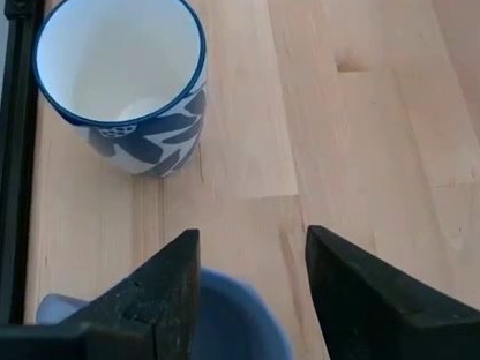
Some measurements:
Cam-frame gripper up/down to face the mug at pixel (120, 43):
up
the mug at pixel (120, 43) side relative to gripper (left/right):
left
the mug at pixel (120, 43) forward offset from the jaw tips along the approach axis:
14.0 cm
